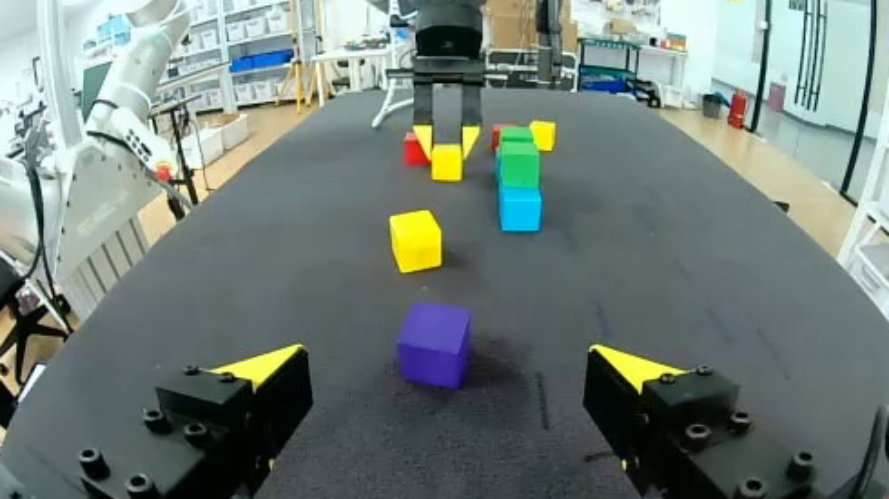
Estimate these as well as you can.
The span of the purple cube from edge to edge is 3.3 centimetres.
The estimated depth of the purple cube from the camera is 16.9 centimetres.
